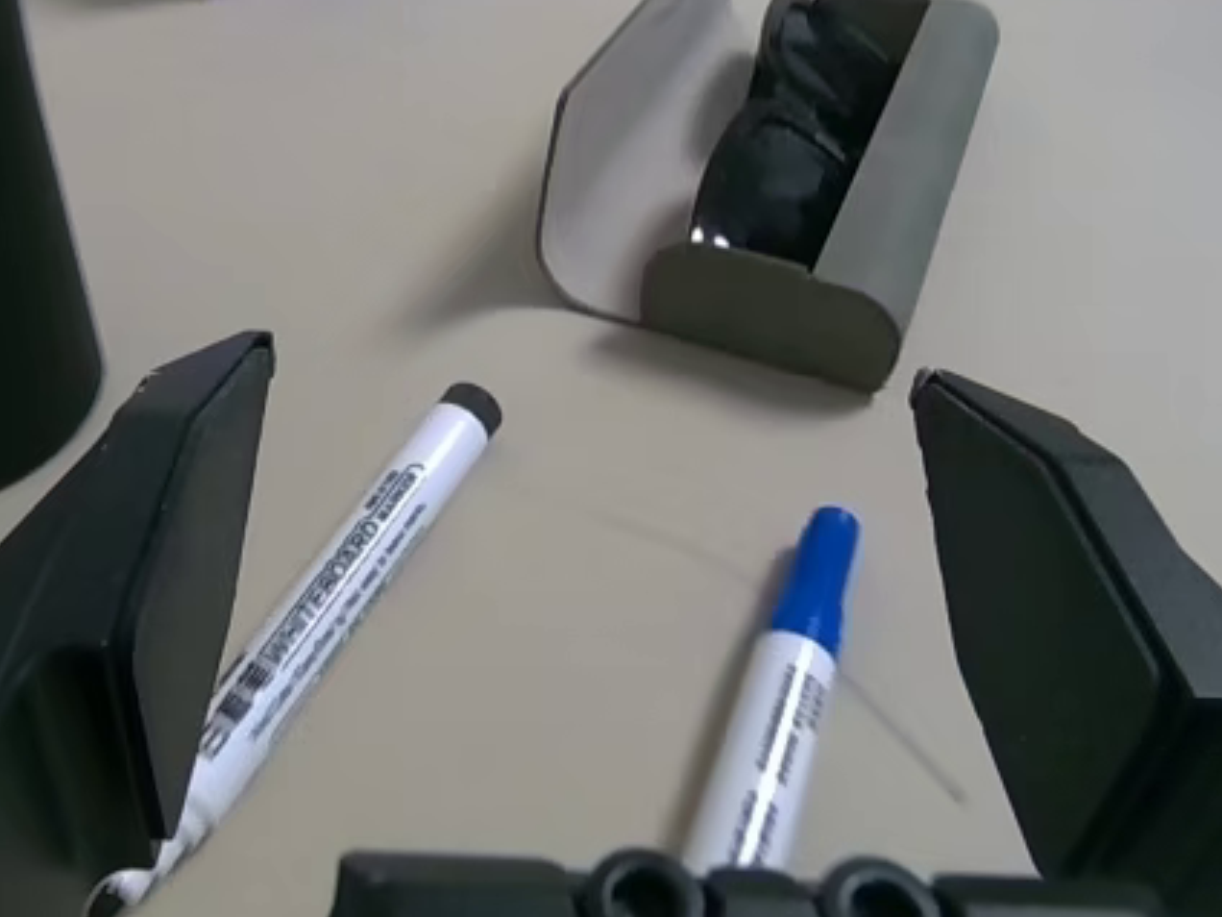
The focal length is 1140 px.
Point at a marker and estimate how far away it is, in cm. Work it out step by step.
Pixel: (747, 817)
Endpoints: (744, 682), (823, 709)
Size in pixels = sqrt((823 - 744)^2 + (709 - 682)^2) = 83 px
Actual size ≈ 1.3 cm
Distance = focal length * actual size / size in pixels = 1140 * 1.3 / 83 = 17.9 cm
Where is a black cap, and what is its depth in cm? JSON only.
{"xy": [468, 393], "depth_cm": 23.9}
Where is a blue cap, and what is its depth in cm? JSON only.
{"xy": [805, 609], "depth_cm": 19.9}
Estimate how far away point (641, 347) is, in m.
0.27
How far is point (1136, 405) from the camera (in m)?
0.25
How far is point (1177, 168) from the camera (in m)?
0.32
